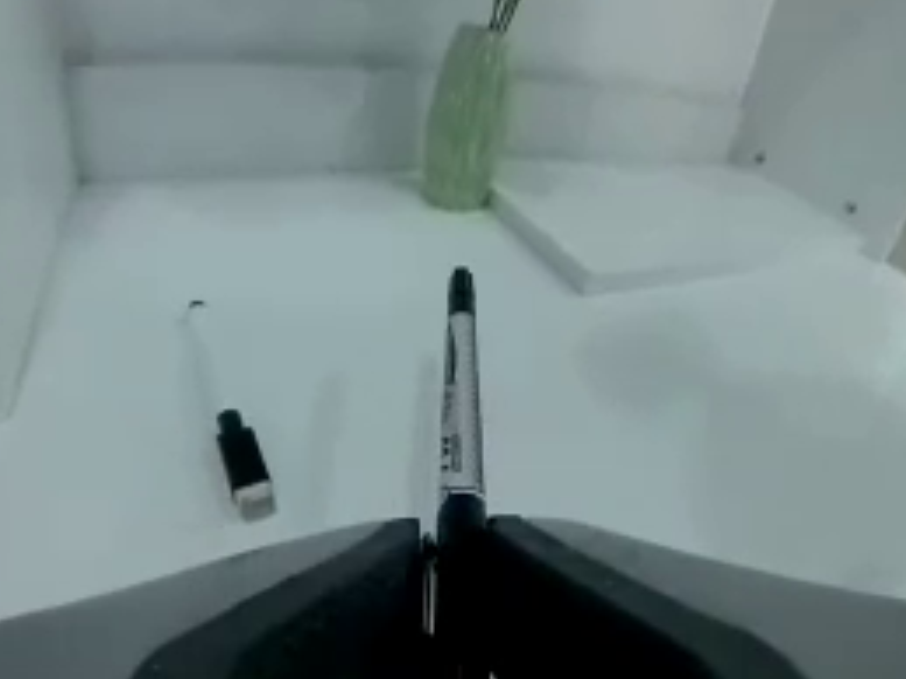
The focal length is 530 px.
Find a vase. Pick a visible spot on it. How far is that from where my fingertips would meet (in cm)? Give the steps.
Where the fingertips would meet: at (484, 512), depth ≈ 11.0 cm
Vase: at (466, 120), depth ≈ 34.9 cm
Forward = object depth - fingertip depth = 34.9 - 11.0 = 23.9 cm
Right of the fingertips ≈ 0.5 cm
Down from the fingertips ≈ -15.4 cm
Straight-line distance = sqrt(forward^2 + right^2 + down^2) = sqrt(23.9^2 + 0.5^2 + (-15.4)^2) = 28.4 cm
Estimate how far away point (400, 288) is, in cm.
29.4
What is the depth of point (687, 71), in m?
0.55
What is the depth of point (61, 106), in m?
0.29
